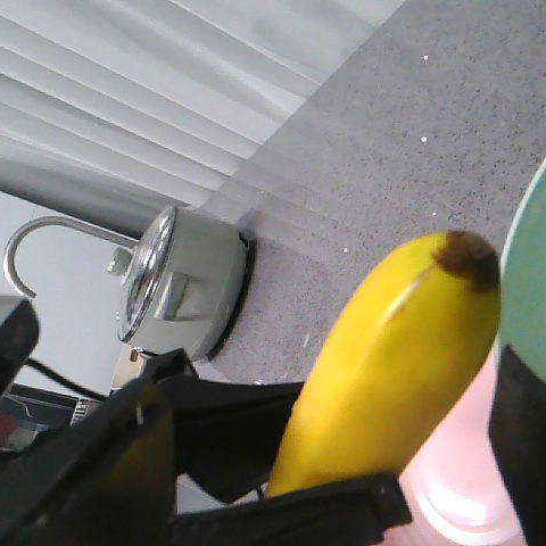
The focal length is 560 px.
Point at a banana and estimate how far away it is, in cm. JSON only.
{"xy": [408, 341], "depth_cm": 13.2}
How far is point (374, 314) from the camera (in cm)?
13.5
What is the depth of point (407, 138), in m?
0.588
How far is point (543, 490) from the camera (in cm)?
9.2
